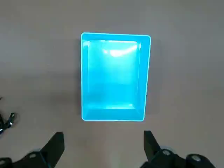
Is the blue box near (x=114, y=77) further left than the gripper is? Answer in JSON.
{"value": false}
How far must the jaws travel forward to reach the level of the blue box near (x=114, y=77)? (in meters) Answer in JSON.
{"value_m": 0.43}
